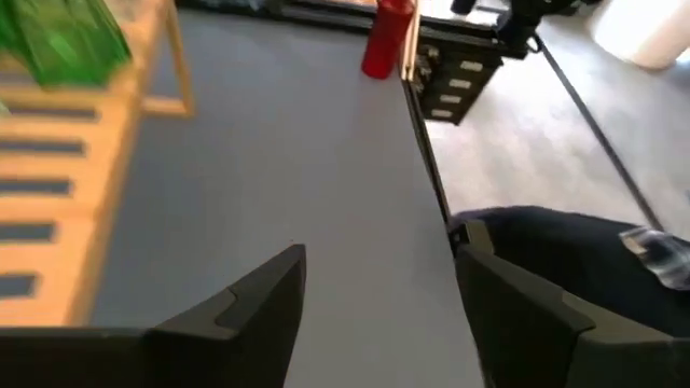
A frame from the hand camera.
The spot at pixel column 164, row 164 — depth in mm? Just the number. 396
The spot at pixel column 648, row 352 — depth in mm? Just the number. 45
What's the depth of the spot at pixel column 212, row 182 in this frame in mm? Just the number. 398
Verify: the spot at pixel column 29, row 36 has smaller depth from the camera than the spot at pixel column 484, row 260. no
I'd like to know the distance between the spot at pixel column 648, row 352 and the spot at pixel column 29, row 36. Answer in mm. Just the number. 285
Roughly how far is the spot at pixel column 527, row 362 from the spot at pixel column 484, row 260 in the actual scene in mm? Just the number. 27
